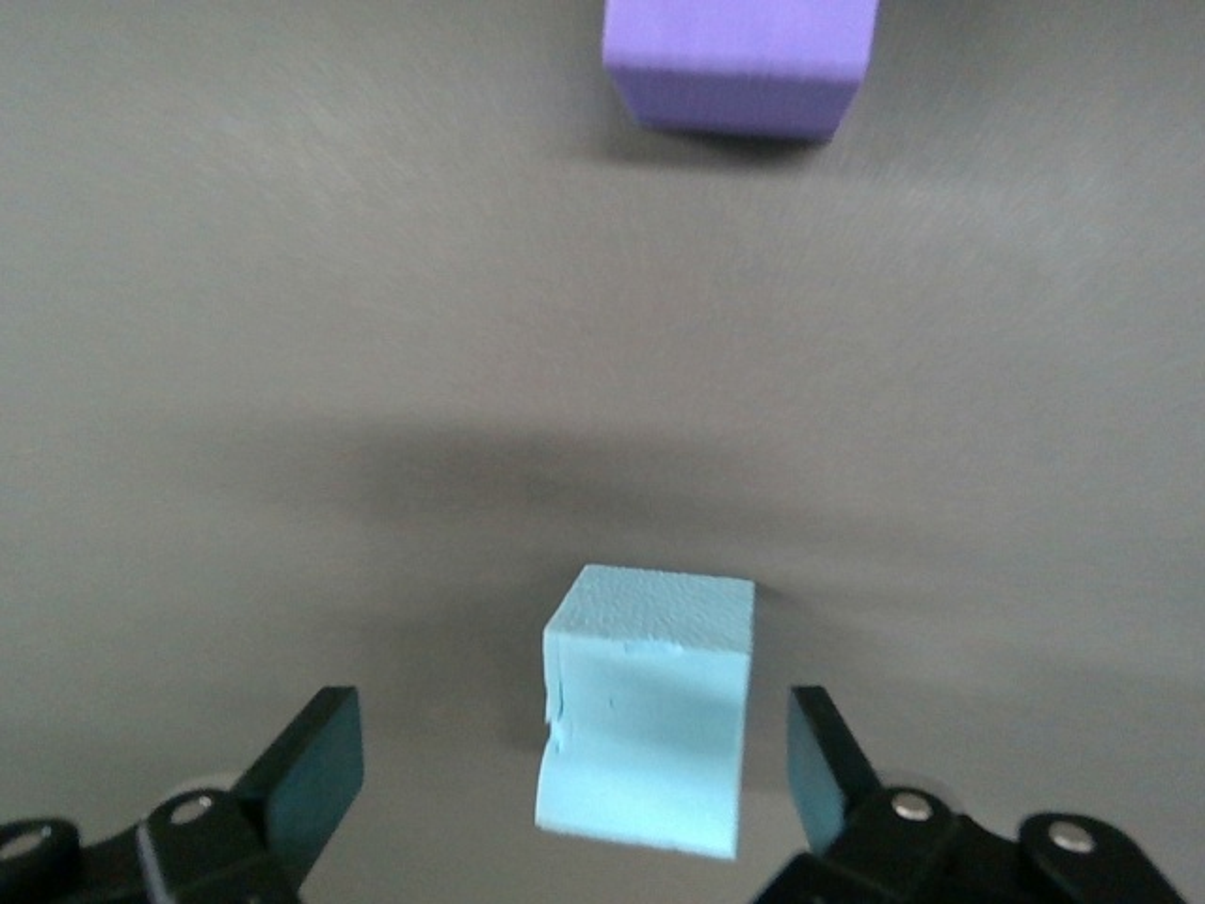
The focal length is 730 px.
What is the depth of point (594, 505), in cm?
25.6
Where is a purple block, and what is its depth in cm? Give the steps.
Position in the image: (739, 61)
Endpoints: (609, 71), (865, 71)
Span in the image = 865 - 609 = 256 px
Real span: about 6.1 cm
Depth = focal length * real span / span in the image = 730 * 6.1 / 256 = 17.4 cm
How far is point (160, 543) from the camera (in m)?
0.29
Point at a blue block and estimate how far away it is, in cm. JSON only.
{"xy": [650, 726], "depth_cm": 19.5}
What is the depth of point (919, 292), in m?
0.23
